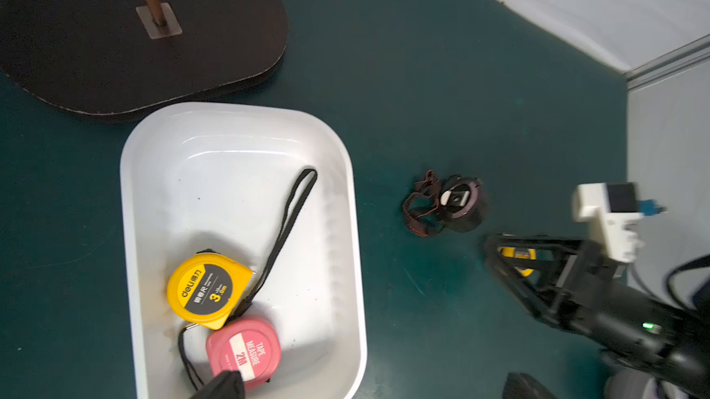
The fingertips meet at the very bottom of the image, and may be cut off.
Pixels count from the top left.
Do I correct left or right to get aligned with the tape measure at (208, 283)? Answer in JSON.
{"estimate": "left"}
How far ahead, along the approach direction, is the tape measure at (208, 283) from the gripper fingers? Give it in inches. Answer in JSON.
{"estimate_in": 4.9}
